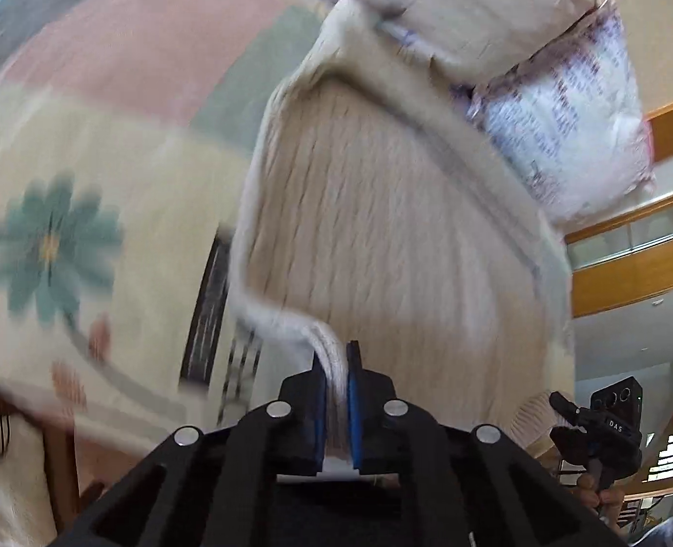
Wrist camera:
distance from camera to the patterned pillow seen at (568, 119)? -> 34.4 cm.
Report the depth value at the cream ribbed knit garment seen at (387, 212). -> 19.6 cm.
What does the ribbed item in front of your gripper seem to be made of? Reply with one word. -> Fabric
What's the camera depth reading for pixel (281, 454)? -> 6.3 cm.
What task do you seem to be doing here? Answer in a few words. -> Folding a garment on a bed
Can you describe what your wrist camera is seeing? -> Your black gripper is at the edge of a cream ribbed piece of clothing on a bed with a patterned cover and floral pillows, and another gripper is visible off to the right.
